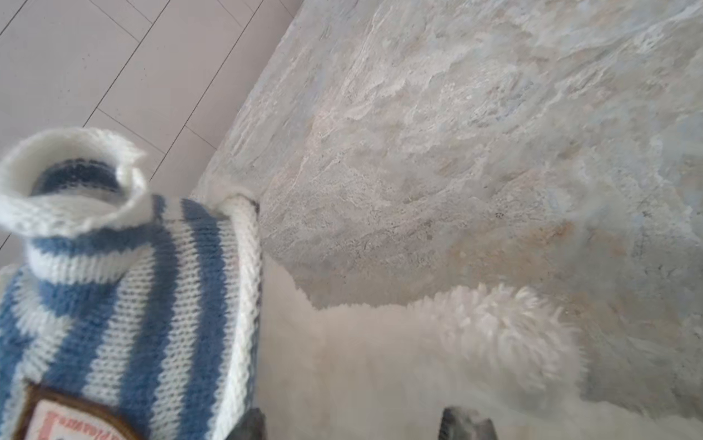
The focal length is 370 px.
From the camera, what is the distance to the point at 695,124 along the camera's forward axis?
0.244 meters

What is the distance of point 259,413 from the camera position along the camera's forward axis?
95mm

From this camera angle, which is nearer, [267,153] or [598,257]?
[598,257]

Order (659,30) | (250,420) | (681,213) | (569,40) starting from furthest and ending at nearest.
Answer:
(569,40) > (659,30) > (681,213) > (250,420)

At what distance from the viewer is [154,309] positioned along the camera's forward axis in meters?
0.105

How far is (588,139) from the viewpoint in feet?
0.918

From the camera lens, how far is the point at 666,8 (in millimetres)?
290

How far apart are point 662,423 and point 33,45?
76.6 cm

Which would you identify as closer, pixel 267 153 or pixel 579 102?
pixel 579 102

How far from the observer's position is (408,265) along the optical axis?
322mm

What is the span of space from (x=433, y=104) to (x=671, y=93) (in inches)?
7.46

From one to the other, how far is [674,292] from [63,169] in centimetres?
29.2

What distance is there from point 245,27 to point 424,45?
42.8 centimetres

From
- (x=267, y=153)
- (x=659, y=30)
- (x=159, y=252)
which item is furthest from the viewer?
(x=267, y=153)

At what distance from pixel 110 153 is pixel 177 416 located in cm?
7.5

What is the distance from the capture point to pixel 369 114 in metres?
0.446

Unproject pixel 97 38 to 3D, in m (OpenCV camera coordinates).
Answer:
(-0.393, -0.262, 0.569)

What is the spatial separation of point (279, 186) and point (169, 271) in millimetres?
385

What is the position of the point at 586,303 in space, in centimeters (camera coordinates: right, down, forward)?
(14.6, 4.9, 23.6)

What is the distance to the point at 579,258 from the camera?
0.249 meters

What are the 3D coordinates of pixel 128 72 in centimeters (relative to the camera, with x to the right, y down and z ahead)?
(-36.6, -22.5, 60.4)

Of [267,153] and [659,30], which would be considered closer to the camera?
[659,30]

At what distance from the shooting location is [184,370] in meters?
0.102
